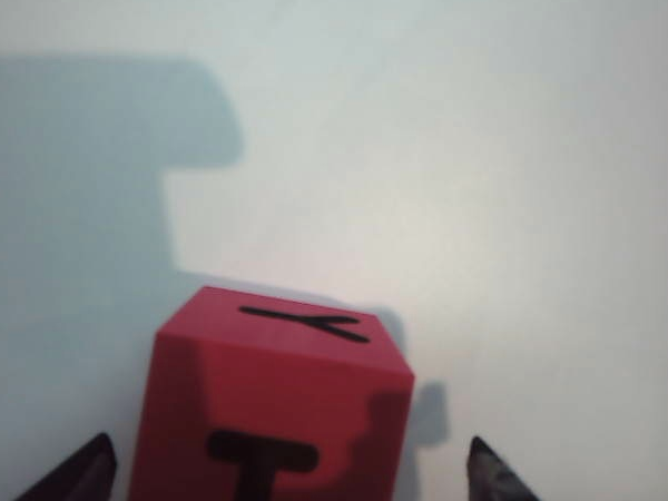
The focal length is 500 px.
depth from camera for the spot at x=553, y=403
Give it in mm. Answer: I'd estimate 157 mm.
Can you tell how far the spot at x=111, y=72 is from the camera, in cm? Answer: Depth: 14.3 cm.
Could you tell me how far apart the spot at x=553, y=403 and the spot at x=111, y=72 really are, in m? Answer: About 0.163 m apart.
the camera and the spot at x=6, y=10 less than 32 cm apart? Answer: Yes.
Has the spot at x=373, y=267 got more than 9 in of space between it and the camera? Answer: No.
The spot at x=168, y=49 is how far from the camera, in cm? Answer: Approximately 14.4 cm.
